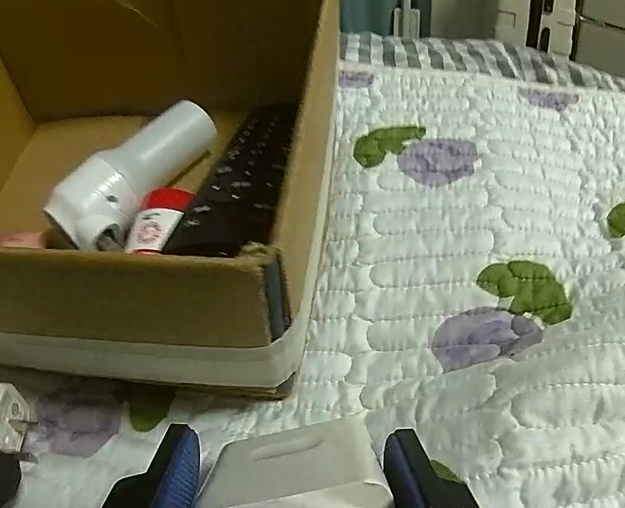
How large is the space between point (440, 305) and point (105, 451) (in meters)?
0.154

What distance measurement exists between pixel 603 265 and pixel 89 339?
0.697 feet

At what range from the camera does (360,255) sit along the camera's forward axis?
222 millimetres

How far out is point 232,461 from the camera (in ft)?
0.363

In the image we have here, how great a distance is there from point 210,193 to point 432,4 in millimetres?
1938

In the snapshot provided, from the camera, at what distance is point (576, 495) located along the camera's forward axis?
0.395ft

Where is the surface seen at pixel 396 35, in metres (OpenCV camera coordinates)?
(0.363, -0.948, 1.872)

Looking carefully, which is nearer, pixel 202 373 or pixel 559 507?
pixel 559 507

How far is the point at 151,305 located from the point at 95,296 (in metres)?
0.016

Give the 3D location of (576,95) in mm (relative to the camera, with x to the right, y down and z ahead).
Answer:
(187, -118, 288)

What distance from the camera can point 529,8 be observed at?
1.243 meters

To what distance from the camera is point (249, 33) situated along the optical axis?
0.789 ft

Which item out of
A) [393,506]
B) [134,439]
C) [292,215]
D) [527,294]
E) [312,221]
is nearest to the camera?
[393,506]

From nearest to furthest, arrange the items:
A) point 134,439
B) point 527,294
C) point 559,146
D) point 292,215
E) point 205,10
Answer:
point 292,215 < point 134,439 < point 527,294 < point 205,10 < point 559,146

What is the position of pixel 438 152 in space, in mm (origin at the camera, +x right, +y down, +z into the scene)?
(71, -59, 259)

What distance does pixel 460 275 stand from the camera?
0.678ft

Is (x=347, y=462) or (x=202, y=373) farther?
(x=202, y=373)

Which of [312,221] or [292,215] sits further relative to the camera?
[312,221]

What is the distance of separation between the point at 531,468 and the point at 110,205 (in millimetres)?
202

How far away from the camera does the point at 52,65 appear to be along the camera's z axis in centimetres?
25.5

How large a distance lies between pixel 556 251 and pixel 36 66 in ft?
1.050

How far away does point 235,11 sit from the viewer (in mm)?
229

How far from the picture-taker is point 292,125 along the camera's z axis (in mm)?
231
